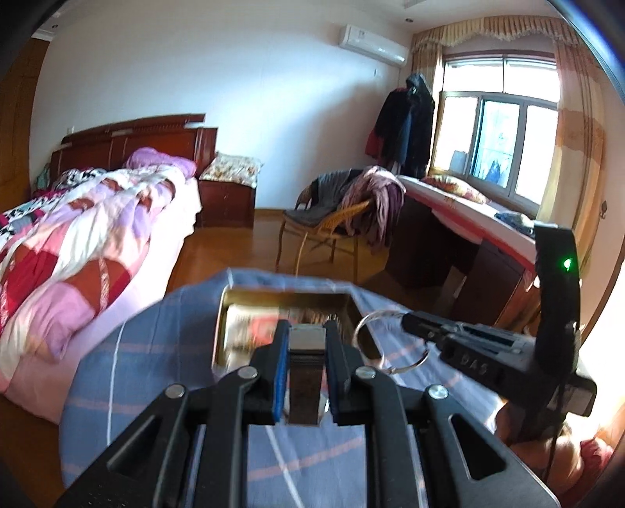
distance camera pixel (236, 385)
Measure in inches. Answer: about 2.6 in
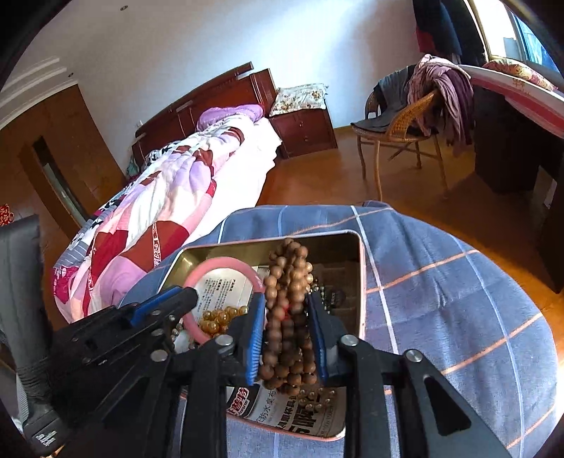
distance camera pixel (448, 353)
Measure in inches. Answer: about 4.2 in
